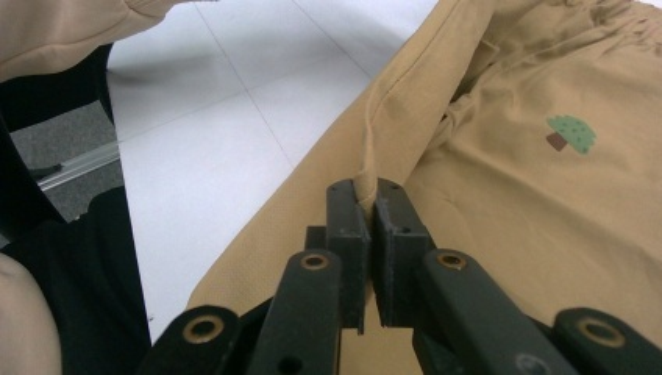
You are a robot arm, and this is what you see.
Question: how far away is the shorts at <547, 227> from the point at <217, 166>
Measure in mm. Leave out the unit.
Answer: 207

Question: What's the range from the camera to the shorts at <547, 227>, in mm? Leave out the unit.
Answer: 183

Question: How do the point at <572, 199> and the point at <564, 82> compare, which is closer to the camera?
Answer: point at <572, 199>

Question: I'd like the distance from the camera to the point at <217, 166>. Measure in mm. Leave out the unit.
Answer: 237

